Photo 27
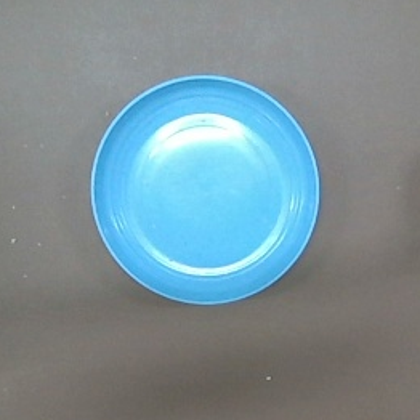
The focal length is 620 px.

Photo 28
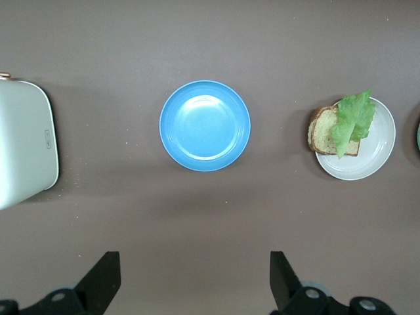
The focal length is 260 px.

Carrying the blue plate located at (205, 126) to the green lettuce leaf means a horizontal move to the right in the frame.
